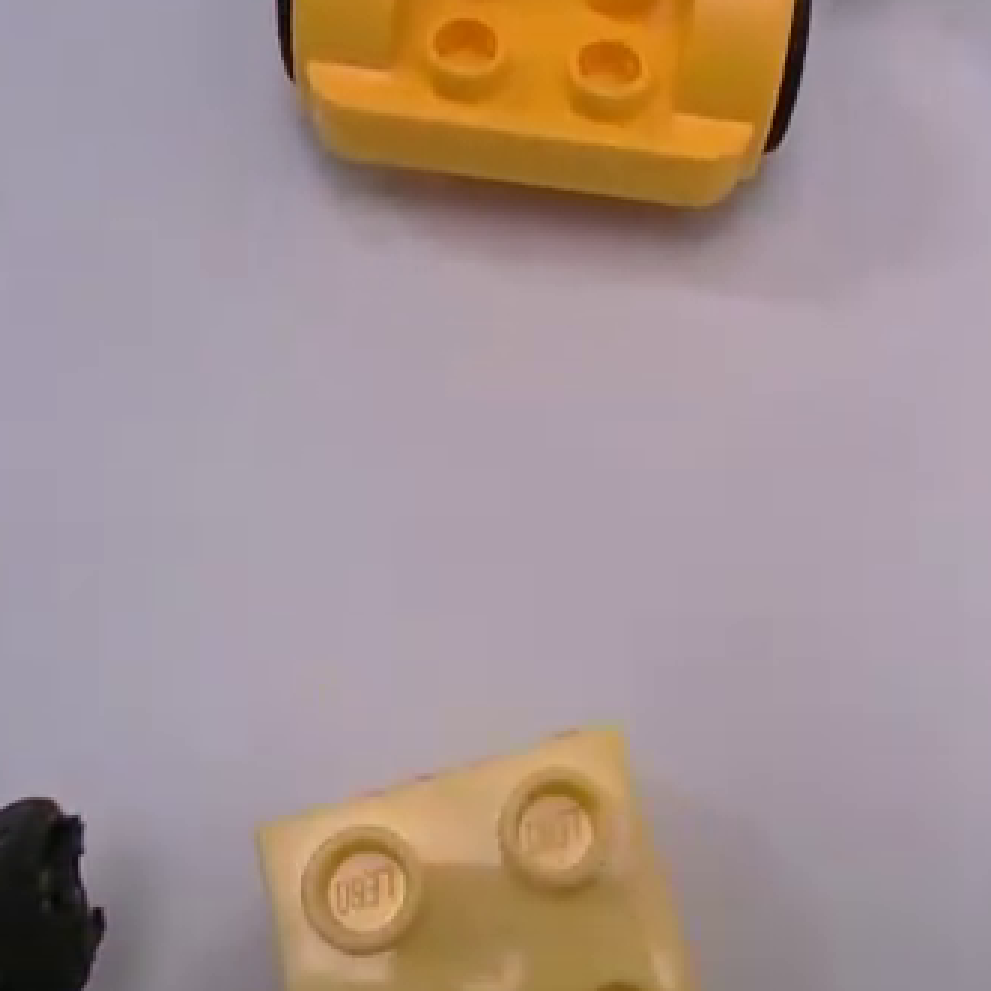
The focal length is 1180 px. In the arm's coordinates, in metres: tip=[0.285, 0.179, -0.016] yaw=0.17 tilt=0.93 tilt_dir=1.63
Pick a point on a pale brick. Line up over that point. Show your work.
Pale brick: at (482, 911)
Where the gripper would land: (635, 870)
Error right in the image: about -0.013 m
Error up in the image: about -0.003 m
Image right, in the arm's axes = (cos(yaw), sin(yaw)) = (cos(0.17), sin(0.17)) = (0.986, 0.169)
Image up, in the arm's axes = (-sin(yaw), cos(yaw)) = (-0.169, 0.986)
Move = error right * image right + error up * image up = -0.013 * (0.986, 0.169) + (-0.003) * (-0.169, 0.986) = (-0.012, -0.005) m
Goal = tip + move = (0.285, 0.179) + (-0.012, -0.005) = (0.273, 0.174) m
Length of the move = sqrt((-0.012)^2 + (-0.005)^2) = 0.013 m
Already lined up (within 0.02 m)? 0.013 < 0.02, so yes
